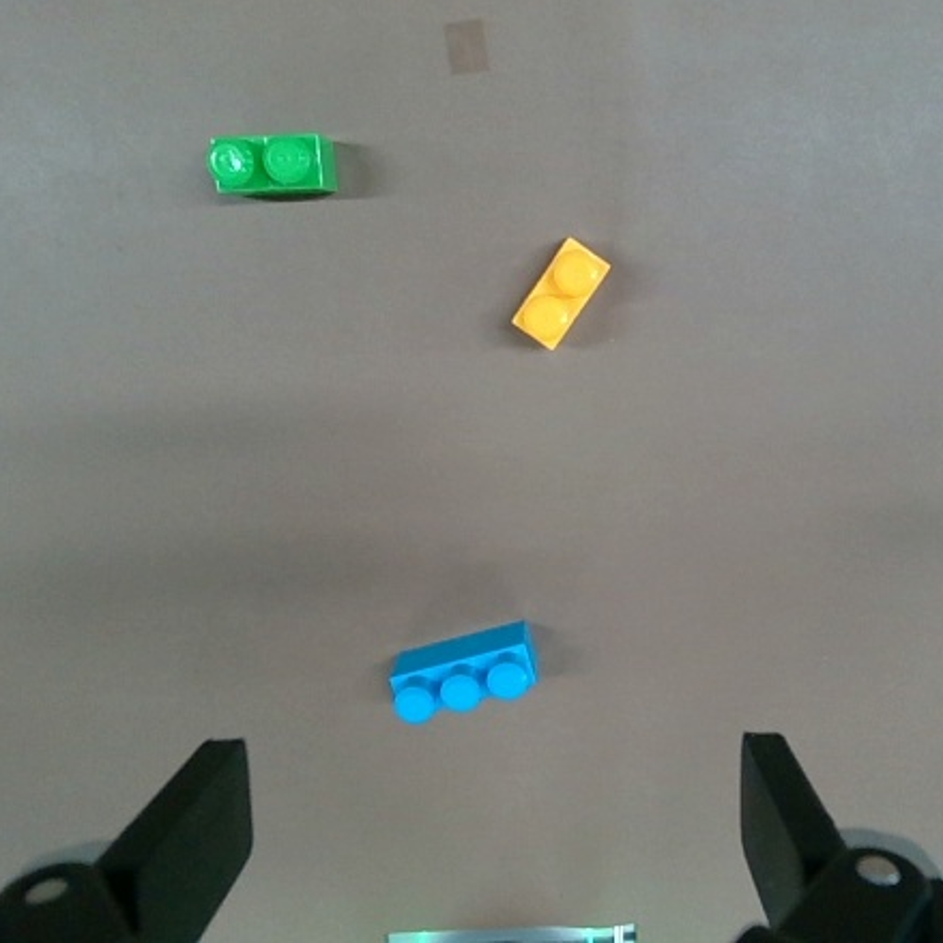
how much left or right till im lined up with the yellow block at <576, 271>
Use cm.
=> Right by 2.4cm
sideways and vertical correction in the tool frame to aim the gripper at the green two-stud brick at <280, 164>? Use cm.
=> Left by 14.5cm, up by 18.9cm
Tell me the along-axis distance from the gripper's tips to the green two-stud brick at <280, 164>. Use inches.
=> 12.8in
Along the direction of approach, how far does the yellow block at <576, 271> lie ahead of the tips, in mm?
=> 337mm
